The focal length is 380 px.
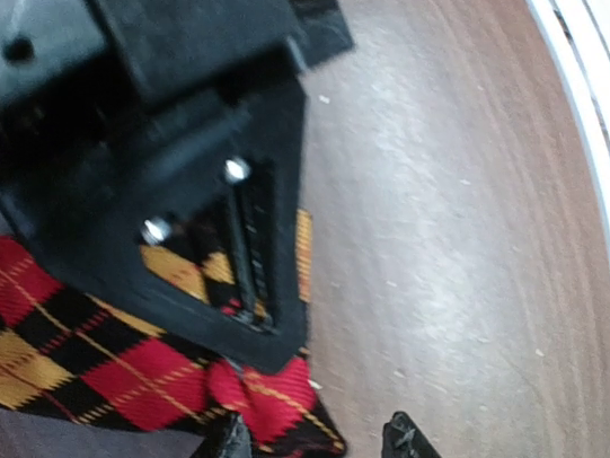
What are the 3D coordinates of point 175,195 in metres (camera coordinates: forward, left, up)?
(0.067, 0.024, 0.006)

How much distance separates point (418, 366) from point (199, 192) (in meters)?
0.111

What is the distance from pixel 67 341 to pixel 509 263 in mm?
179

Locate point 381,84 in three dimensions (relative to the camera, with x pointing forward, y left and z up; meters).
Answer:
(0.139, -0.030, 0.057)

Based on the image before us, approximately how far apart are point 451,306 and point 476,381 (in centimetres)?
3.7

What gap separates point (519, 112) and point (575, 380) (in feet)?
0.431

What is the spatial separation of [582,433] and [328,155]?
0.633ft

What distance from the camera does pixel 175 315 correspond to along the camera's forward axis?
0.249 ft

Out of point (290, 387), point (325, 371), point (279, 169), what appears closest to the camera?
point (279, 169)

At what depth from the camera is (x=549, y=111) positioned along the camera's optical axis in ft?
0.474

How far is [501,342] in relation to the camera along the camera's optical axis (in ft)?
0.460

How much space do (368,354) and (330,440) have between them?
0.115 feet

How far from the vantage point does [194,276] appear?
124 mm

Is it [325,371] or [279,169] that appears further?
[325,371]

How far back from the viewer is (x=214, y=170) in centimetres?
7.2

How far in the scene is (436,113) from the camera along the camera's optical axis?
0.140 meters

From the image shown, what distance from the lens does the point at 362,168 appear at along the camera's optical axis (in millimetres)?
138

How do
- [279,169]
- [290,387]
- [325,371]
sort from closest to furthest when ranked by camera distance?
[279,169] < [290,387] < [325,371]

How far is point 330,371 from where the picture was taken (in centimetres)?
13.5

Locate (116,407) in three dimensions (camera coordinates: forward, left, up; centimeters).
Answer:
(12.2, 7.2, -6.8)

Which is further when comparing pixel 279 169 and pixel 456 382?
pixel 456 382

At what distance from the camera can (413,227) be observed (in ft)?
0.455

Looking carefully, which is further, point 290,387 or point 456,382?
point 456,382
